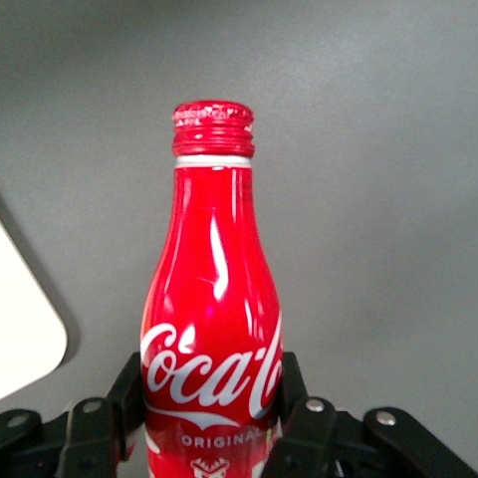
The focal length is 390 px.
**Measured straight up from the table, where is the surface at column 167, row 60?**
about 0.0 cm

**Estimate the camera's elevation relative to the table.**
about 34.3 cm

